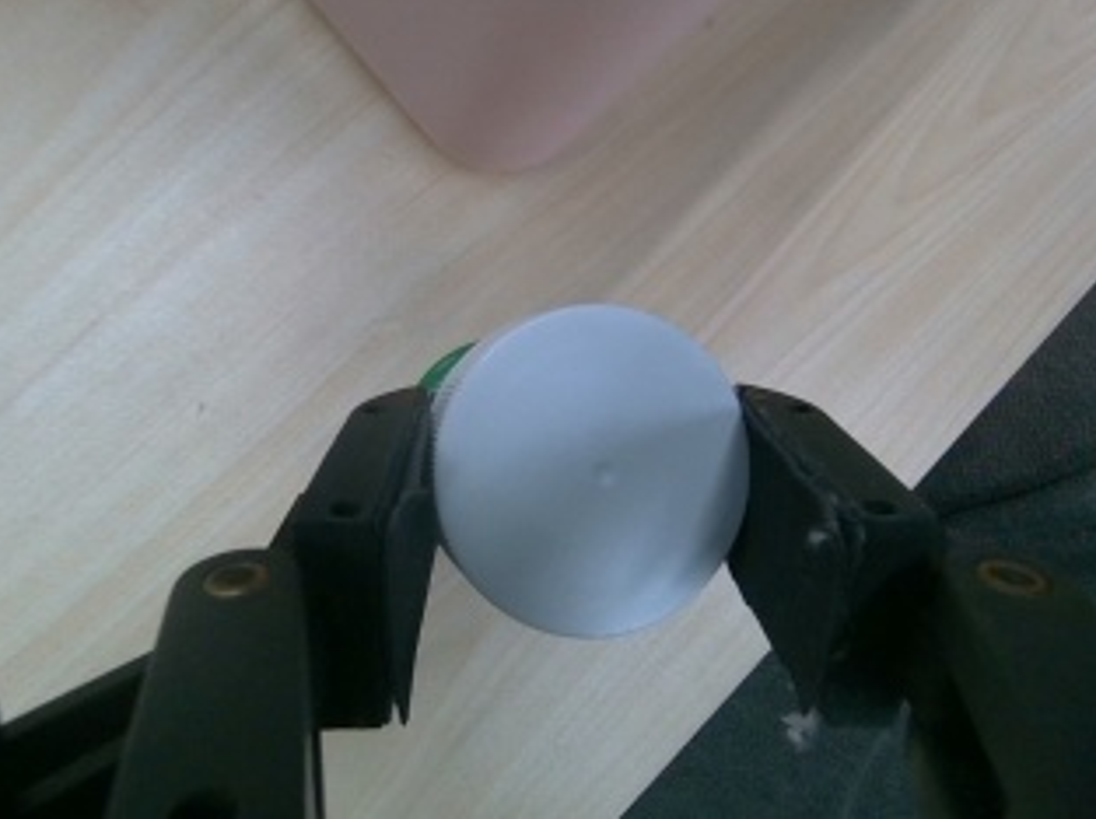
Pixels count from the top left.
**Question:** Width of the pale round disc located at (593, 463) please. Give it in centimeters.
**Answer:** I'd say 3.8 cm.

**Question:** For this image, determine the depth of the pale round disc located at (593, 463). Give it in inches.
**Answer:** 3.6 in, roughly.

